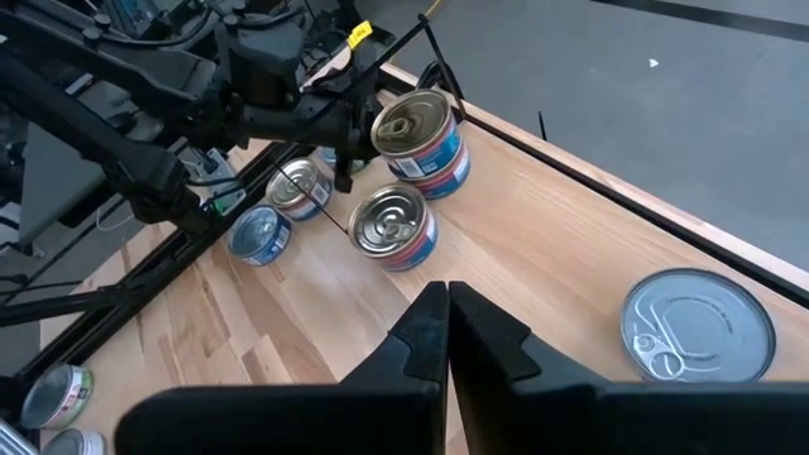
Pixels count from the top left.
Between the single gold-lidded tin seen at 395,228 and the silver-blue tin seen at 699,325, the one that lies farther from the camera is the single gold-lidded tin.
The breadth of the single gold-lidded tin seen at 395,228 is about 0.08 metres.
